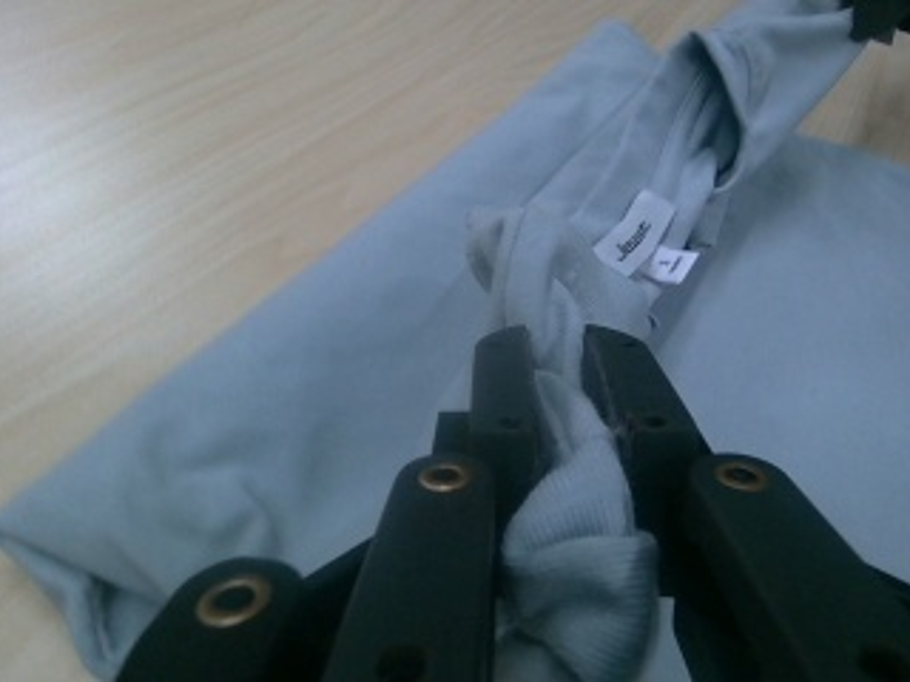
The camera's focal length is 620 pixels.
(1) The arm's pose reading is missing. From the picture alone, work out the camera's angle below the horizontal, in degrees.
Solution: 51
